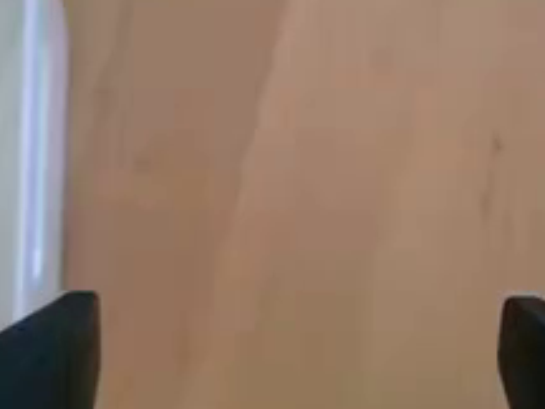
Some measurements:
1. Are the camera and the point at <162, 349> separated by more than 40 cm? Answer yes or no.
No.
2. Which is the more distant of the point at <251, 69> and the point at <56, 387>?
The point at <251, 69> sits farther back.
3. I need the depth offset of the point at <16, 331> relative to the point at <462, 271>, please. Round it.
Depth difference is -17 cm.
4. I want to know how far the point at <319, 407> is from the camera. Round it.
25 cm.
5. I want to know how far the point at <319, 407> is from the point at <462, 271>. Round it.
approx 6 cm
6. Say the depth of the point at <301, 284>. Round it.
Roughly 25 cm.
